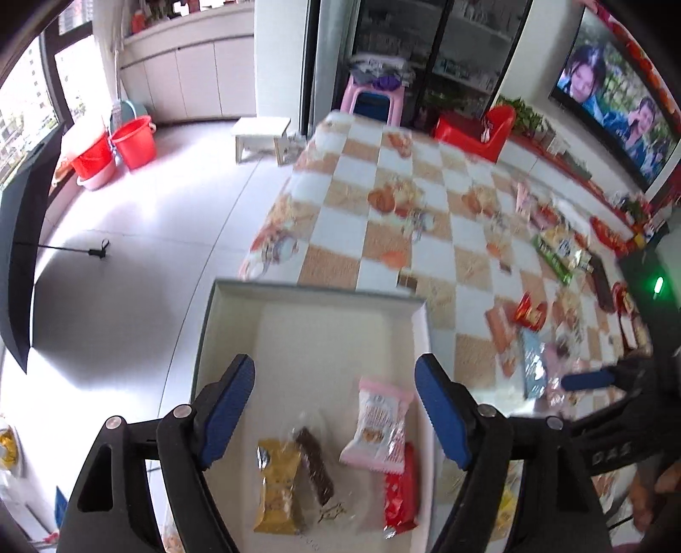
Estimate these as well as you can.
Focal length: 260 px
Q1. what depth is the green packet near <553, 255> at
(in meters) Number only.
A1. 0.358

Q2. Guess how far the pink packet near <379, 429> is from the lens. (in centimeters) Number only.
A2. 19.4

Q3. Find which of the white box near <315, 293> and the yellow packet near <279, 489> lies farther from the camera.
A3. white box

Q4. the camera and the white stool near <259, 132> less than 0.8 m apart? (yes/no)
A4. no

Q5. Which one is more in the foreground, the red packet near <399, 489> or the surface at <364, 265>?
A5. red packet near <399, 489>

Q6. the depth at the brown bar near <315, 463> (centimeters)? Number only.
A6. 18.4

